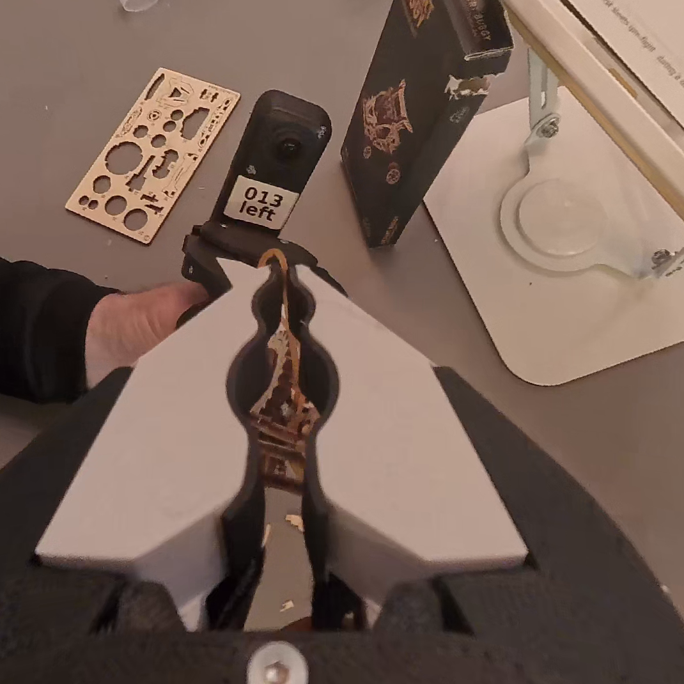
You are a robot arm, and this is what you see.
Compute the norm of the vector from pixel x=144, y=43 to pixel x=71, y=370. [cm] A rough figure will do. -> 34
For this image, determine the depth of pixel x=442, y=487. [cm] A rough figure will do. -> 8
What distance is pixel x=71, y=370 from the camera at in cm? A rough figure will do. -> 33
How far away does pixel x=334, y=130 sit from the point where this was shot in cm? A rough figure will do. -> 44
How far from pixel x=341, y=381 is pixel x=334, y=130 in cm? A rough figure will do. -> 40
Find the distance between pixel x=362, y=270 and the camera. [cm] A rough figure will do. -> 40
which of pixel x=658, y=655 and pixel x=144, y=43 does the camera see from farther away -> pixel x=144, y=43
Judge whether pixel x=341, y=381 lies more than 20 centimeters away from the camera. -> no
